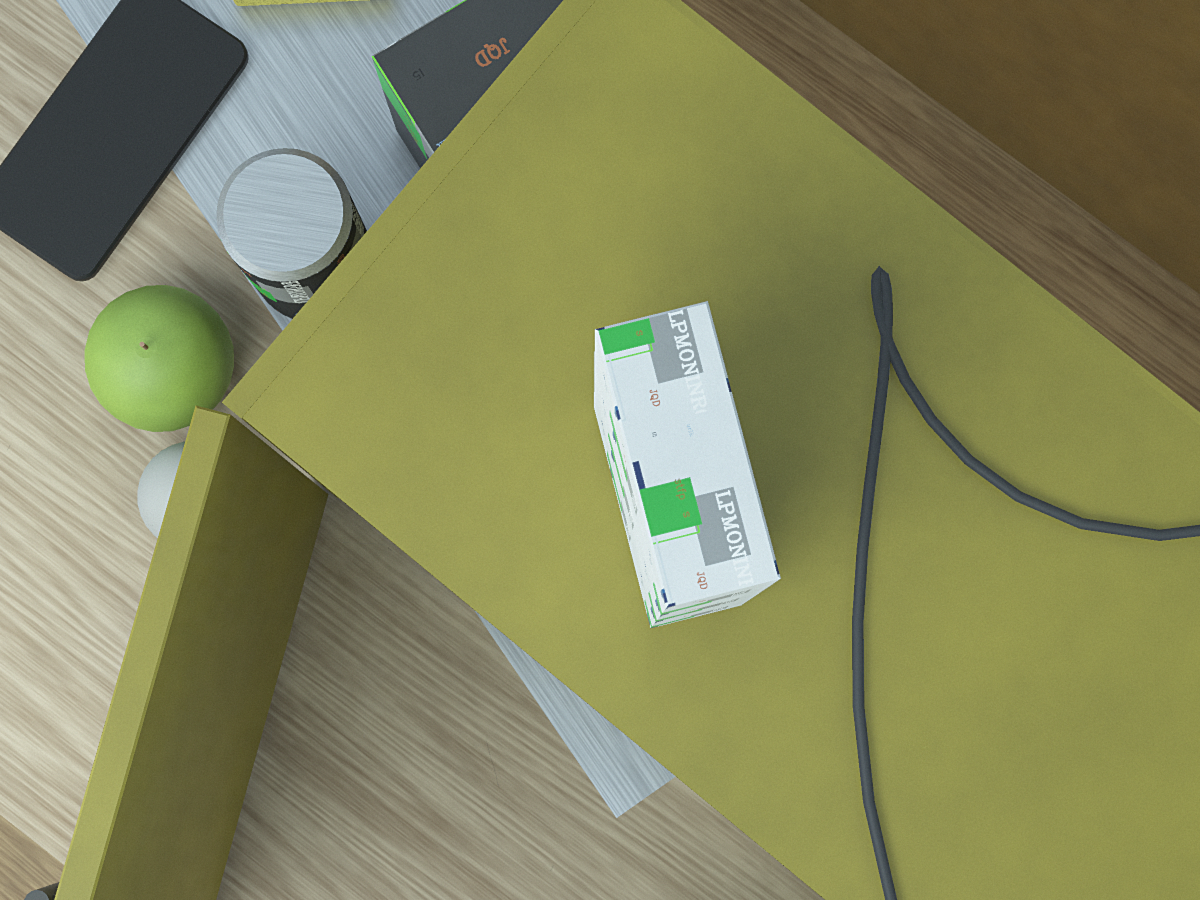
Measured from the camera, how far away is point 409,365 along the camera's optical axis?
0.85m

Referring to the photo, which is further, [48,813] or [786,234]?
[48,813]

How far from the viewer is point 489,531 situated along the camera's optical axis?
2.765 feet

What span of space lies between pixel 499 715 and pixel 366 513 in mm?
337

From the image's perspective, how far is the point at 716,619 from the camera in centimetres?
83.9

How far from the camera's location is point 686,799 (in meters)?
1.15

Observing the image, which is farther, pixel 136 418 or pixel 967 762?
pixel 136 418

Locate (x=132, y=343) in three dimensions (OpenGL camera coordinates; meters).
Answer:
(-0.236, 0.054, -1.109)

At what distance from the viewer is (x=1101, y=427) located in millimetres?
848

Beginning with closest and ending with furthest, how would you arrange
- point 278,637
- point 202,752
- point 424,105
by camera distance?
point 202,752
point 424,105
point 278,637

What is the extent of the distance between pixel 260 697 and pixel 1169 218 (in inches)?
43.41

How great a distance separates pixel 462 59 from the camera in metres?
1.05

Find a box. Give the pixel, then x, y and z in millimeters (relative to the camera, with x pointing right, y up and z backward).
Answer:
(680, 465), at (24, -5, -667)

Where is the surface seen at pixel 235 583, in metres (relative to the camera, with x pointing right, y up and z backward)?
(-0.158, -0.058, -0.956)

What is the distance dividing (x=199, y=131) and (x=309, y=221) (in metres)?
0.16

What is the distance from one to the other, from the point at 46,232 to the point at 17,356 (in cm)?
6.8

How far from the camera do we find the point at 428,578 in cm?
116.6

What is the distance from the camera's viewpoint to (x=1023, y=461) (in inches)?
33.34
